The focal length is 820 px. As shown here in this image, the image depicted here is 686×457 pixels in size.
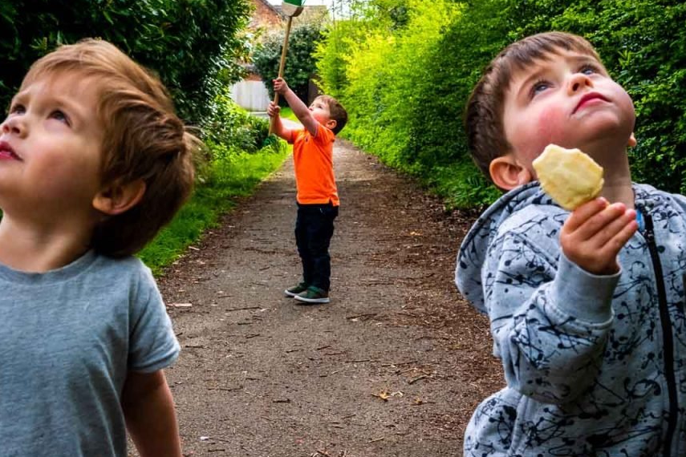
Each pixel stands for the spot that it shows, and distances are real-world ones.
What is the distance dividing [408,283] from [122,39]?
3.53m

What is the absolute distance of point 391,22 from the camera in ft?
72.1

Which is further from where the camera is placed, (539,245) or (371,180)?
(371,180)

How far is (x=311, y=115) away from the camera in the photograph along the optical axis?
22.9 ft

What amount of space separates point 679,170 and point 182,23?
7.07 m

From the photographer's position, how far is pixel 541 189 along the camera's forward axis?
1641mm

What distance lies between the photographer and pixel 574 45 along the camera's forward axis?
71.1 inches

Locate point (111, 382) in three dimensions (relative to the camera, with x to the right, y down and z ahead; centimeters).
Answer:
(-46, 31, 162)

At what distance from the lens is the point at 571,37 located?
1827mm

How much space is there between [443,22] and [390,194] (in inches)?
150

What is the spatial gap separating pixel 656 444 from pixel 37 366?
118 centimetres

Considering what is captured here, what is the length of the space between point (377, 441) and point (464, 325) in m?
2.27

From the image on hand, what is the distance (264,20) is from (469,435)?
5275 cm

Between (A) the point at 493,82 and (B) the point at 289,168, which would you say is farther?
(B) the point at 289,168

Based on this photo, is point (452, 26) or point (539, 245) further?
point (452, 26)

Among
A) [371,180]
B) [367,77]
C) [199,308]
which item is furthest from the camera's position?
[367,77]

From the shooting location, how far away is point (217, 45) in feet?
42.1

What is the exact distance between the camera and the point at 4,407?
1.52m

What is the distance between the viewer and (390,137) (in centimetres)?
2157

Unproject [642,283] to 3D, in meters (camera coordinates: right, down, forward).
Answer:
(0.57, 0.10, 1.61)

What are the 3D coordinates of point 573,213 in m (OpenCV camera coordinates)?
(0.38, -0.02, 1.37)

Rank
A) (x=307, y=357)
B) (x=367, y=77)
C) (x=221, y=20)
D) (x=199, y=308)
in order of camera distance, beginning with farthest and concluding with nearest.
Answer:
1. (x=367, y=77)
2. (x=221, y=20)
3. (x=199, y=308)
4. (x=307, y=357)

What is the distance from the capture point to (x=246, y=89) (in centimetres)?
4846
